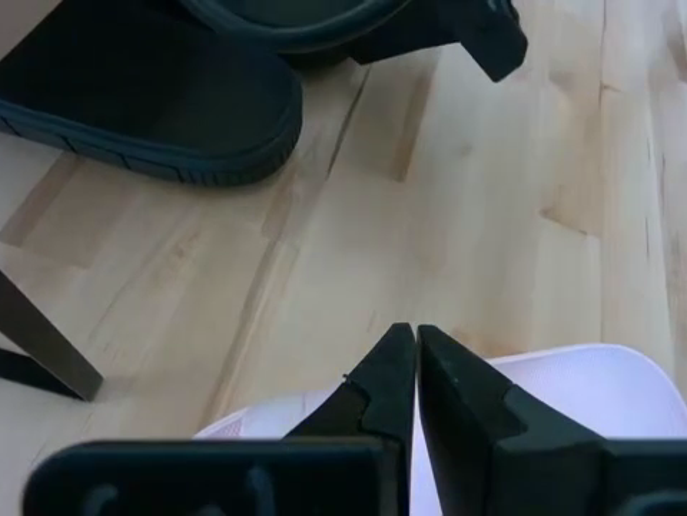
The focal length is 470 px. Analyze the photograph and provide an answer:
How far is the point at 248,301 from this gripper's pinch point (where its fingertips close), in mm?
168

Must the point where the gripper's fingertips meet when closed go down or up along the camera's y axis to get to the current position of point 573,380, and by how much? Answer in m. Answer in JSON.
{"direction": "down", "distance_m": 0.048}

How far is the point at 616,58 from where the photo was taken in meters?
0.424

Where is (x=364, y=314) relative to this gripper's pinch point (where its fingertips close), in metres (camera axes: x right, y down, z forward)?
(-0.005, 0.013, 0.164)

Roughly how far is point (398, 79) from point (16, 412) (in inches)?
12.87

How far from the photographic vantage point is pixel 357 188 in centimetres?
31.7

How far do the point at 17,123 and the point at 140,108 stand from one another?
6.2cm

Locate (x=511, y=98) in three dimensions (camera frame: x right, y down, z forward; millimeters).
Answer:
(139, -132, 375)

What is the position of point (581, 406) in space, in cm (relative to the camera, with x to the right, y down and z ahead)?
(12.8, 8.0, 24.0)

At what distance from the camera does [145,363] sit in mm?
233

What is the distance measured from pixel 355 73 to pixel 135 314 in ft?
0.806

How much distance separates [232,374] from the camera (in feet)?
0.787

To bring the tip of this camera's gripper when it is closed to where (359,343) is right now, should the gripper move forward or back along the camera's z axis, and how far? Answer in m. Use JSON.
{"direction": "forward", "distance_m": 0.154}

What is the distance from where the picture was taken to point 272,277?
10.70 inches

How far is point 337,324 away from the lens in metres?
0.266

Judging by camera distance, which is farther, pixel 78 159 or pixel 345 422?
pixel 78 159

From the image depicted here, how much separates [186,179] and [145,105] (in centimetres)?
4.8

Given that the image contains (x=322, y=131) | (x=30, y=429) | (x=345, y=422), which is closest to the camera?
(x=345, y=422)

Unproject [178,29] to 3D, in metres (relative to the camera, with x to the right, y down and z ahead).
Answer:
(-0.104, -0.144, 0.299)

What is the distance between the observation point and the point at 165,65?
0.284 m

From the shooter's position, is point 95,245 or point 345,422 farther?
point 95,245

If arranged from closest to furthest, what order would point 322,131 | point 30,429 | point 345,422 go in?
point 345,422 < point 30,429 < point 322,131

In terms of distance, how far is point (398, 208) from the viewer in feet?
1.033

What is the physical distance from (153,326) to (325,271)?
0.322 ft

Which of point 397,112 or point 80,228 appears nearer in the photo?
point 80,228

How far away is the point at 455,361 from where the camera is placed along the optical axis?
3.22 inches

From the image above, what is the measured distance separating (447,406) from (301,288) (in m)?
0.202
